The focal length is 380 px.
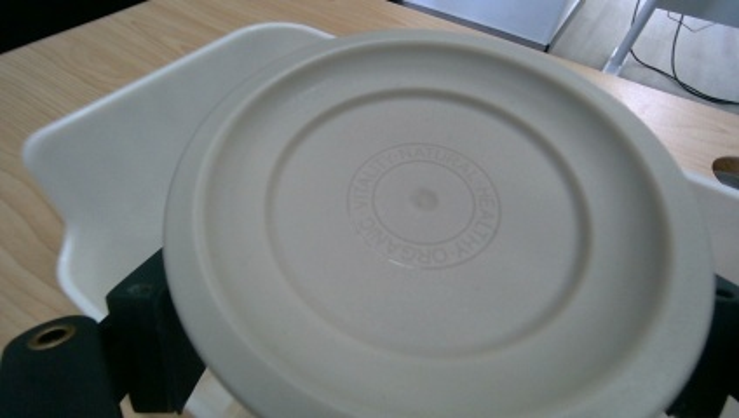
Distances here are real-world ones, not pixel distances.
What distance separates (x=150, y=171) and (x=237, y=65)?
0.209 ft

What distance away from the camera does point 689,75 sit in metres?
1.566

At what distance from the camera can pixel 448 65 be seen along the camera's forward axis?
89 millimetres

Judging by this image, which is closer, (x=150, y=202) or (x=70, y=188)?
(x=70, y=188)

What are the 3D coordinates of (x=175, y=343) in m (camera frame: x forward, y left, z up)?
(0.068, 0.035, -0.024)

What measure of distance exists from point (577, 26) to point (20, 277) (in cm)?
221.3

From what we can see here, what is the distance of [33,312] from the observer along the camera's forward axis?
0.594ft

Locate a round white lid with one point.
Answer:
(427, 227)

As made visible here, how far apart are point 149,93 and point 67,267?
0.239ft

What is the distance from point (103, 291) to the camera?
15.5 cm

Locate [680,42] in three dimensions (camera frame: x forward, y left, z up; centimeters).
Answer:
(173.9, -144.1, 76.8)

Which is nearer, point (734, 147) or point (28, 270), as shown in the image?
point (28, 270)

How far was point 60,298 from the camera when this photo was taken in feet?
0.611

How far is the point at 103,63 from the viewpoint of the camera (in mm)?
321

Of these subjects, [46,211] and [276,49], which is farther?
[46,211]

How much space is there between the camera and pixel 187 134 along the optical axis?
172mm

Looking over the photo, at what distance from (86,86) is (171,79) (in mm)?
208

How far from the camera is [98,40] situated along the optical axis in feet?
1.128
